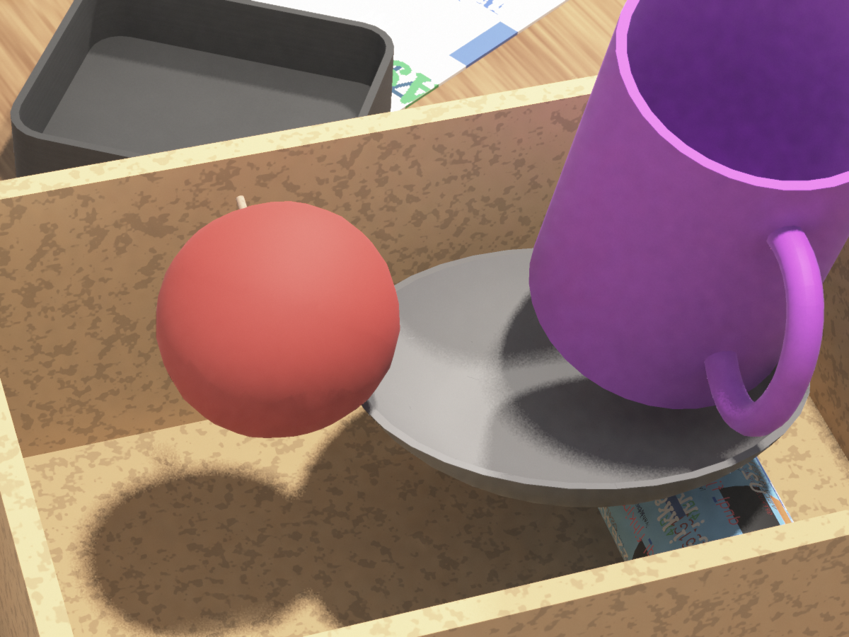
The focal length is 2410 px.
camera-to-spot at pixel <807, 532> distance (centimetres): 64.9
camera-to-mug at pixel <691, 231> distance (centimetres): 65.5
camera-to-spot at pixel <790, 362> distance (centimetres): 64.6
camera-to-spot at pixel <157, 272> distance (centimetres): 76.9
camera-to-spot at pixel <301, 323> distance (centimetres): 66.4
